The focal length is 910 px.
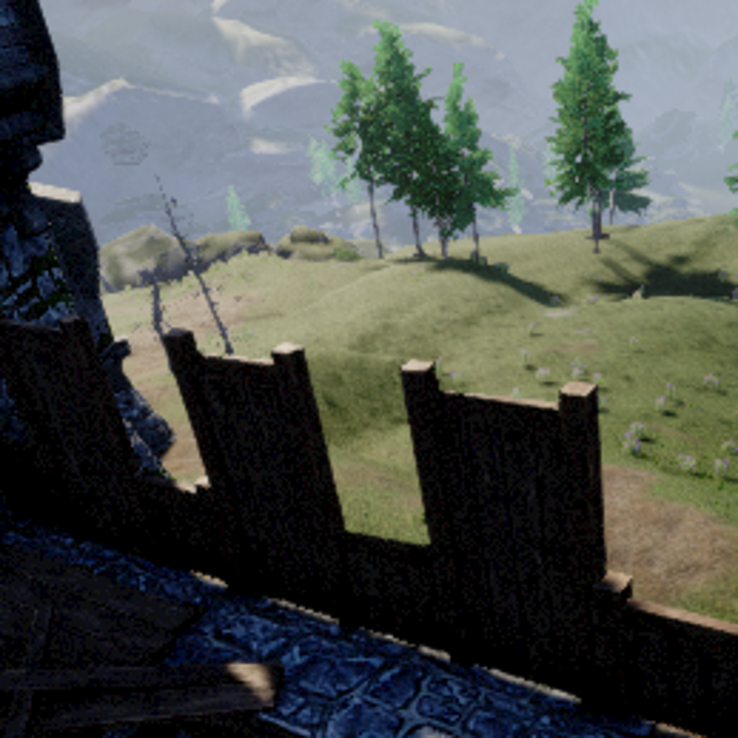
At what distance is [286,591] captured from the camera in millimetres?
6594

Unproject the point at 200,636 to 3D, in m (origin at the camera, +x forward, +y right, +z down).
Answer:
(6.46, -1.19, 1.94)

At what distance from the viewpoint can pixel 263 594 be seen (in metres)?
6.80

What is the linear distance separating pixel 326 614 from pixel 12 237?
517cm

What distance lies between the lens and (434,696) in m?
5.40

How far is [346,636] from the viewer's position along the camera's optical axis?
6.14m

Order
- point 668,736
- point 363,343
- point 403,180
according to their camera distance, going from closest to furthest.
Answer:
point 668,736 → point 363,343 → point 403,180

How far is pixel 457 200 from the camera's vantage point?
57.1 m

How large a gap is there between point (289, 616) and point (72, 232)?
15.4 metres

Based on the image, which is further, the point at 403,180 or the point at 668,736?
the point at 403,180

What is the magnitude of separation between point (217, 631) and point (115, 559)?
5.20 ft

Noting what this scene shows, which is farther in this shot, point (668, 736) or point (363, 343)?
point (363, 343)

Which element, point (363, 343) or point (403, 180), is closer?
point (363, 343)

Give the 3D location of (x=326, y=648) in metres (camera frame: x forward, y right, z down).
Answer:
(6.06, -0.29, 1.92)

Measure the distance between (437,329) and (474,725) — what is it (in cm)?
3985

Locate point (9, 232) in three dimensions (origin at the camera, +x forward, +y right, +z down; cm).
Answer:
(946, -330, -116)

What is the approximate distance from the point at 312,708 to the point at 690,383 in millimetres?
33241

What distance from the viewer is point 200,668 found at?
5.89 meters

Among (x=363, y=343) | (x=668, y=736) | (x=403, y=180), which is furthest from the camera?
(x=403, y=180)

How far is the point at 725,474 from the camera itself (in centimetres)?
2825

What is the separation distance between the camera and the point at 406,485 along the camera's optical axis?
94.0 feet

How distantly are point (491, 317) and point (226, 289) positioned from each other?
25.6 metres

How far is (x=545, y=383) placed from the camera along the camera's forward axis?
37.0m
